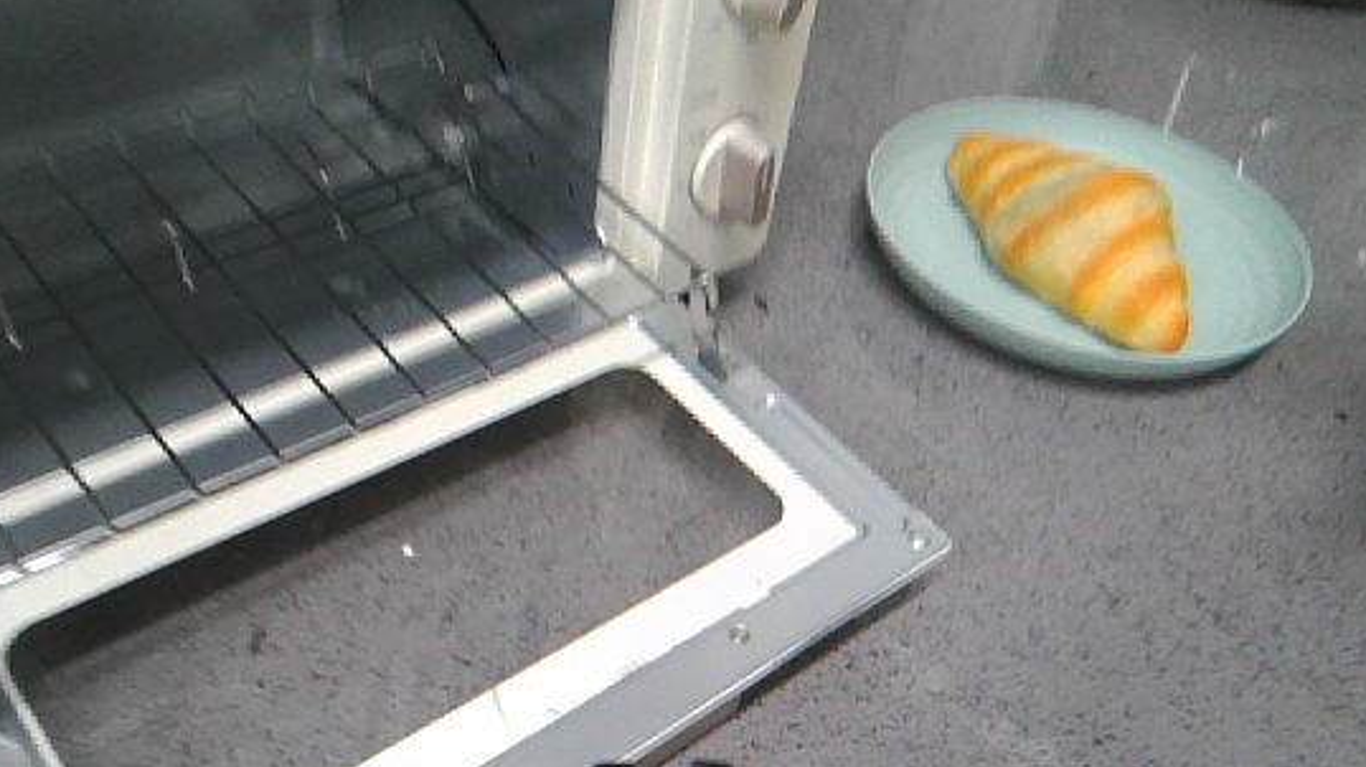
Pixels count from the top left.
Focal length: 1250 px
How wide does the hand have to open to take the bread @ (1075, 224)? A rough figure will do. Answer: That'd be about 68 mm.
The pale green plate @ (1250, 262) is how far from the bread @ (1075, 224)? A rough figure will do. Answer: 108 mm or so.
